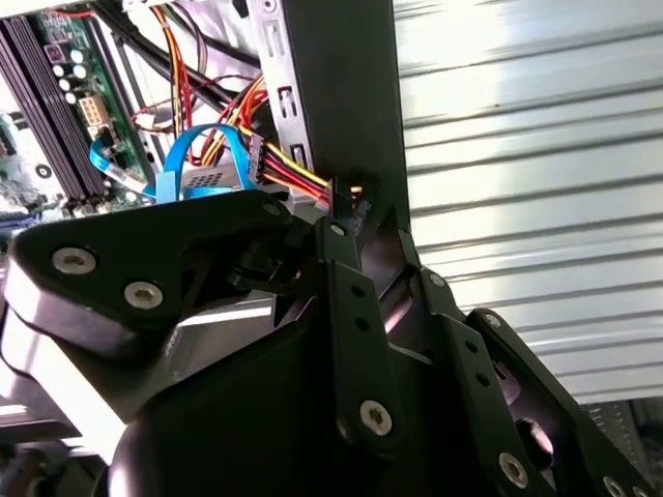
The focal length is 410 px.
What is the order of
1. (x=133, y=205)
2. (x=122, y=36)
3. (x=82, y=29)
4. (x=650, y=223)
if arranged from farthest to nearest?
(x=650, y=223), (x=133, y=205), (x=82, y=29), (x=122, y=36)

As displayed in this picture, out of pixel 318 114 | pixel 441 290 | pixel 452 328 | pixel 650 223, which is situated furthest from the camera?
pixel 650 223

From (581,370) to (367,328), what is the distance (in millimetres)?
495

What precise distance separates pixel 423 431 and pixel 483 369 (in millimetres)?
22

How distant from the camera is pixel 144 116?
30.5 centimetres

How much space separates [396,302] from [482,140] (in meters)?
0.254

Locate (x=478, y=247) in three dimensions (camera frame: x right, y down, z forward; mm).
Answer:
(140, 1, 389)

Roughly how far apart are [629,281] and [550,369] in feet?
0.432

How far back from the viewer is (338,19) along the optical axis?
13.8cm

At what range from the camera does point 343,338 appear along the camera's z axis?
0.077 metres

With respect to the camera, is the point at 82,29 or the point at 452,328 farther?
the point at 82,29

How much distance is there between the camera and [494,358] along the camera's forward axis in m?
0.112

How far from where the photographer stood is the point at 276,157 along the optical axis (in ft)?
0.540

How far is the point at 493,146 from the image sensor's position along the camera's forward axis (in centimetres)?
33.7

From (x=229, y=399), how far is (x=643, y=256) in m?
0.456

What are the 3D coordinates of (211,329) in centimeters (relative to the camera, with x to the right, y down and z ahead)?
(-9.1, 6.4, 31.4)

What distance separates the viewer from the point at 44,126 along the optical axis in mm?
303

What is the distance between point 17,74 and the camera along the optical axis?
11.22 inches

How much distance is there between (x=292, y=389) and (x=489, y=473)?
34 millimetres

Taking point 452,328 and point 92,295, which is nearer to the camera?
point 92,295

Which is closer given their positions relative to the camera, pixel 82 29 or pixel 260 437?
pixel 260 437

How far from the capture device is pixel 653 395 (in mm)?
490

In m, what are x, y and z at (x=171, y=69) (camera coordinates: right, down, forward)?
(-0.092, -0.102, 0.235)
